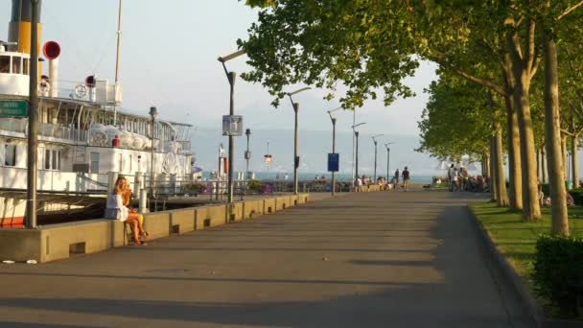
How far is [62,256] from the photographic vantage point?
18250 millimetres

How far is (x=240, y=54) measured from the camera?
3522 cm

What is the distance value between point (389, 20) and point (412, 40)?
350 cm

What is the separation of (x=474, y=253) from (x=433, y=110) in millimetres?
45794

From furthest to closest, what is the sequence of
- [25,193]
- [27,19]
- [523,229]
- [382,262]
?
[27,19] > [25,193] > [523,229] > [382,262]

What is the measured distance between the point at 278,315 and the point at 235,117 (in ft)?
79.5

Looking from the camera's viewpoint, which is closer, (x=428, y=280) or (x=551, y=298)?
(x=551, y=298)

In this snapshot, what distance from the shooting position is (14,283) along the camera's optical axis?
1414cm

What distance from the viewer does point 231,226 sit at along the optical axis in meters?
30.1

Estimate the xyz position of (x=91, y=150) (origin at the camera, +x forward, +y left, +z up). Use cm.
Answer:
(4803, 992, 69)

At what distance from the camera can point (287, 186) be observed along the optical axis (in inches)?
3142

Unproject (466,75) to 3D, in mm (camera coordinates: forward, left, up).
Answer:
(30781, -5564, 2820)

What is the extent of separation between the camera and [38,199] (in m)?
41.9

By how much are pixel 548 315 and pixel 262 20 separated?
2452cm

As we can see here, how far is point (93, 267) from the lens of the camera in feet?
54.7

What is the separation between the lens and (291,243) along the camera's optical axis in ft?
75.8

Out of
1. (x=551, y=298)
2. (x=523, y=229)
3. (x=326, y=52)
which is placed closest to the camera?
(x=551, y=298)

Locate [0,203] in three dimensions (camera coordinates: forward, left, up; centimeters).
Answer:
(3969, 1193, -163)

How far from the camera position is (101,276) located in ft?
49.7

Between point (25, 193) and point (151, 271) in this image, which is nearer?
point (151, 271)

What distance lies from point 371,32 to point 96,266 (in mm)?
8969

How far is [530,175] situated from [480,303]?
54.7ft

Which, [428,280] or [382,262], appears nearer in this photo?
[428,280]
